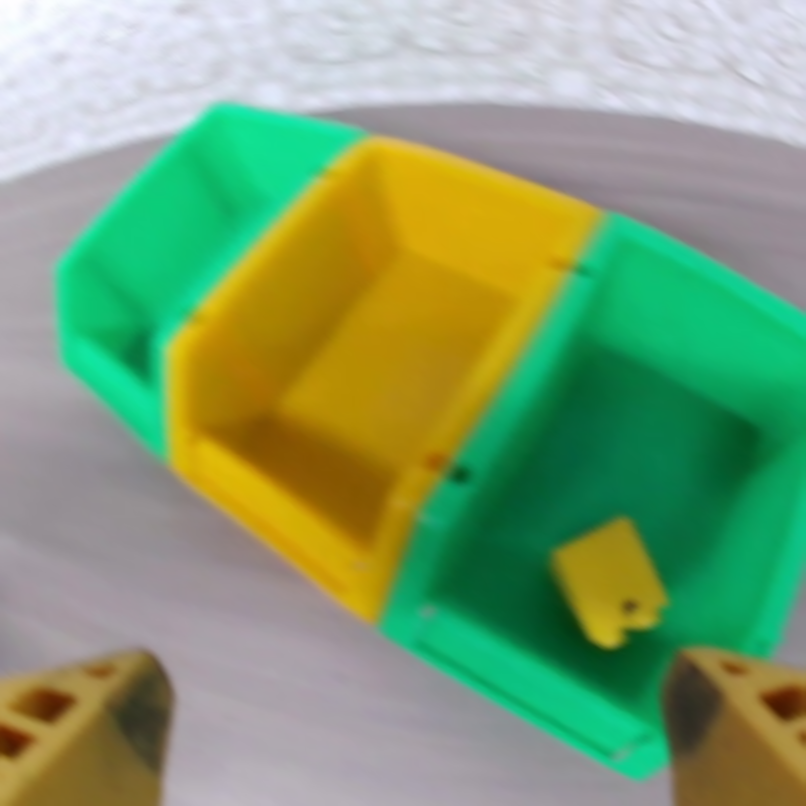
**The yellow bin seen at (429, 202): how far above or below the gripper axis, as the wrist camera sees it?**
Just 5.8cm up.

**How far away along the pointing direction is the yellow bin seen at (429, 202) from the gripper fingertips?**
21.7cm more.

